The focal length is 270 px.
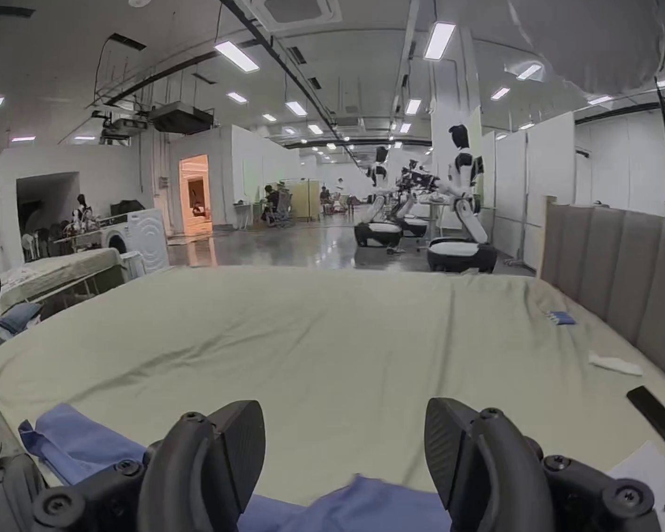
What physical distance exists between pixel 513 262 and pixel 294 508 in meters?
3.62

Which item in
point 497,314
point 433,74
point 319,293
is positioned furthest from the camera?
point 433,74

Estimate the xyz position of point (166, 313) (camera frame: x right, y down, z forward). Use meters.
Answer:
(-0.509, 0.134, 0.705)

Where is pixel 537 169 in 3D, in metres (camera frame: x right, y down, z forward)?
(2.355, -1.185, 2.379)

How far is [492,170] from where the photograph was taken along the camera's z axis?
12.054 feet

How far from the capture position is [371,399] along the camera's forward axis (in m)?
0.37

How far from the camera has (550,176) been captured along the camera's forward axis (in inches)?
84.14

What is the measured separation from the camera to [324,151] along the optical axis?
793.5 centimetres

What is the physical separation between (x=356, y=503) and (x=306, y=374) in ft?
0.84

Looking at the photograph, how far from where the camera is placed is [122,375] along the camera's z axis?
39.9cm

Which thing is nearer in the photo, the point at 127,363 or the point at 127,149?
the point at 127,363

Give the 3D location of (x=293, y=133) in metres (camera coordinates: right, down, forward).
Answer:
(-1.282, -4.334, 8.008)

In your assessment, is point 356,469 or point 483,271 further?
point 483,271

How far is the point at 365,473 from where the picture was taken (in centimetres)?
24.4

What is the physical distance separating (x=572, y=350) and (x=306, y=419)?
59.7cm

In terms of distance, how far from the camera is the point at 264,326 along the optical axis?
633mm

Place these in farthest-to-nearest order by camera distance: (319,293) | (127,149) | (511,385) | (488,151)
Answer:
(127,149), (488,151), (319,293), (511,385)

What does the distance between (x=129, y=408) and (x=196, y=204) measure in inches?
336.20

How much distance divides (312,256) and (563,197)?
10.301ft

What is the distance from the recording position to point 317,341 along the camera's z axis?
555 millimetres

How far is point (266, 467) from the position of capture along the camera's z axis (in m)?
0.25

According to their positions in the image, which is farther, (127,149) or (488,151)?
(127,149)

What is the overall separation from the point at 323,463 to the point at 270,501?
0.08 metres
